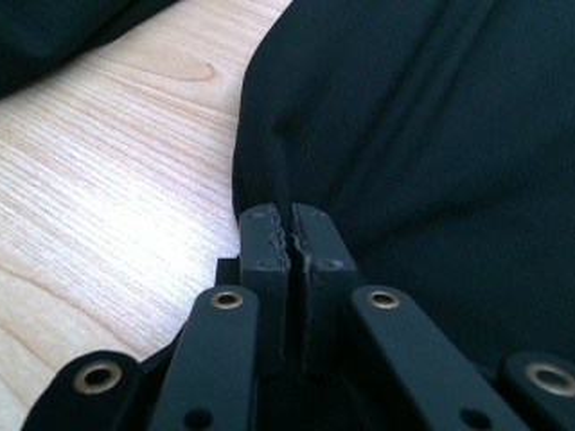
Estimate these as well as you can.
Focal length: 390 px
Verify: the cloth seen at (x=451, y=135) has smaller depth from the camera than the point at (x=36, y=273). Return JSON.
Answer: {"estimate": false}
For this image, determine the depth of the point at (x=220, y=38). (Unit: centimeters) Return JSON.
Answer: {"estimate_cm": 16.3}
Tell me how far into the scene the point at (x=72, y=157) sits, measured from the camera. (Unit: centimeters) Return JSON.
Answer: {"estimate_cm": 12.7}
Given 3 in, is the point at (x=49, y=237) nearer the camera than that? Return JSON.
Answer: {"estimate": false}
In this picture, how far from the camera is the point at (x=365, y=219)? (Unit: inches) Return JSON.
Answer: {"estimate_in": 4.2}
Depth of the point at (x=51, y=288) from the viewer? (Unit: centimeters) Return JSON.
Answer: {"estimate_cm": 10.4}
